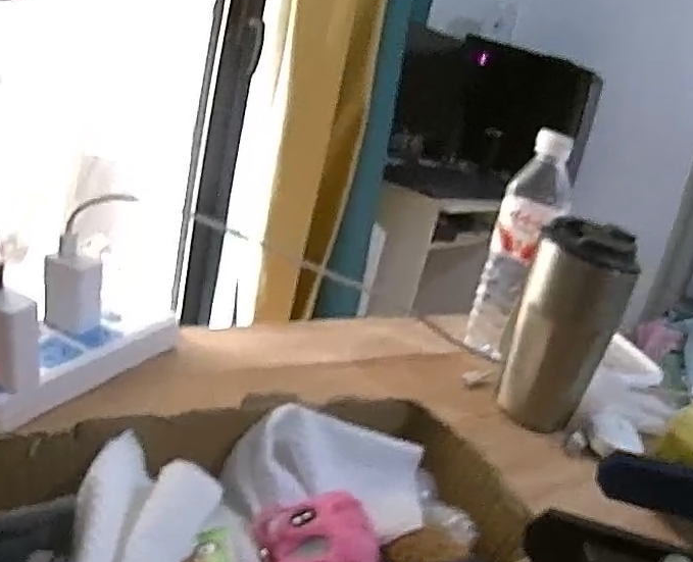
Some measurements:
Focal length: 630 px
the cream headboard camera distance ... No cream headboard visible
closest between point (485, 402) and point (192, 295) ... Point (485, 402)
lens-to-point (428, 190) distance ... 1.4 meters
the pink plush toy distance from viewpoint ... 0.2 meters
